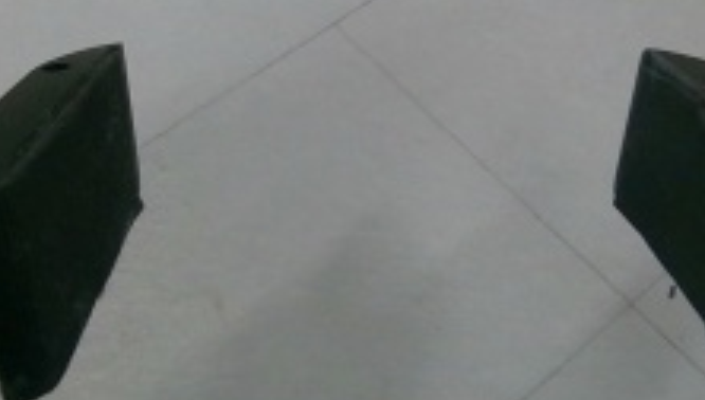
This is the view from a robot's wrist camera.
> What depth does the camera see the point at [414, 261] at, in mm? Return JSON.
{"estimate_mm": 133}
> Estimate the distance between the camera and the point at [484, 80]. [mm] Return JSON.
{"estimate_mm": 153}
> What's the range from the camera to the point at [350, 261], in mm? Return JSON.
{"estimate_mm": 134}
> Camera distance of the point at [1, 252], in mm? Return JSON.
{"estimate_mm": 71}
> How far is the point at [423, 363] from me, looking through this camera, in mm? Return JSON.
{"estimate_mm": 124}
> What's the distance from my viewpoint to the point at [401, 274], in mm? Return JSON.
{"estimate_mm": 132}
